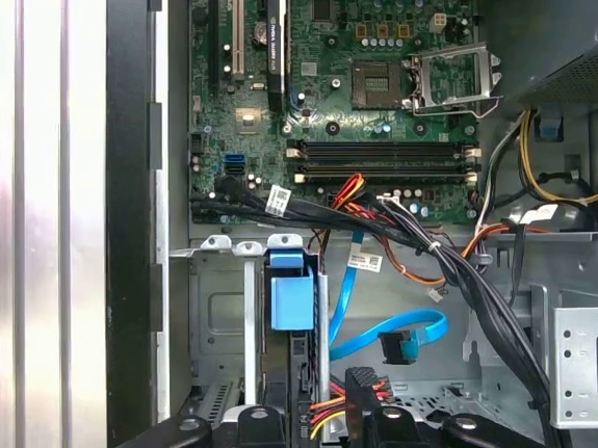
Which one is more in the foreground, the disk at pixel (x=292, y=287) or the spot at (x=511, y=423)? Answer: The disk at pixel (x=292, y=287)
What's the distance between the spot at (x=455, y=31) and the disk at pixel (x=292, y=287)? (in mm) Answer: Around 286 mm
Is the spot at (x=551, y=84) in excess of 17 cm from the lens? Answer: Yes
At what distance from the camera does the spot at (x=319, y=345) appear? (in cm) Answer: Around 21.5 cm
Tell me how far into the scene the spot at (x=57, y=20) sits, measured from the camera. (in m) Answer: Around 0.363 m
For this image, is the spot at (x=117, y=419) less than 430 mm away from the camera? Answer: Yes
